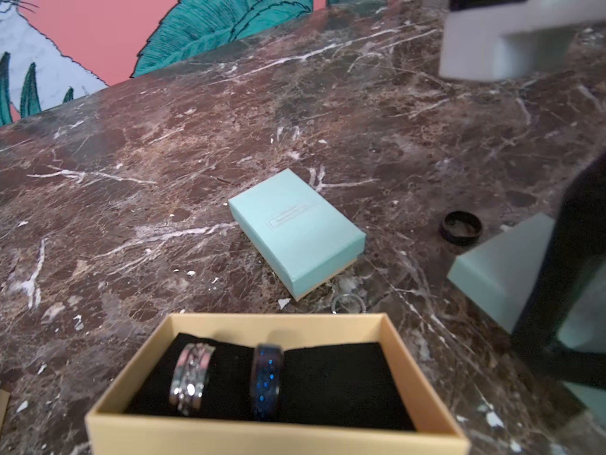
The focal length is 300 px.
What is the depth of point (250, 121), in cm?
32.3
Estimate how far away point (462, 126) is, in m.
0.259
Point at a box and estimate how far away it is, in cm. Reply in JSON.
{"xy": [304, 236], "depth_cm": 17.9}
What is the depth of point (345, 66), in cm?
36.5
